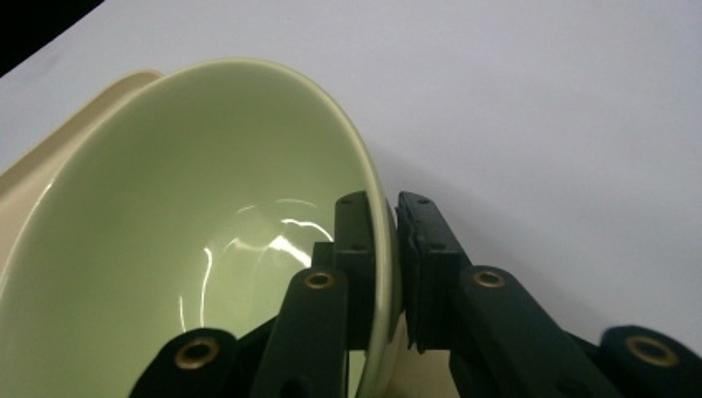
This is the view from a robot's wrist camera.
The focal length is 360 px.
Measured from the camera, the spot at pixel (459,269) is 7.3 cm away.
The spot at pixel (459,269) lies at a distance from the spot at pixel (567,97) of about 13.2 cm.
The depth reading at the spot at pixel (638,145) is 14.2 cm.
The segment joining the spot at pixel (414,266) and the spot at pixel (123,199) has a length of 14.5 cm.
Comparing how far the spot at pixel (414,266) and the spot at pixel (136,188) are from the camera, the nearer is the spot at pixel (414,266).
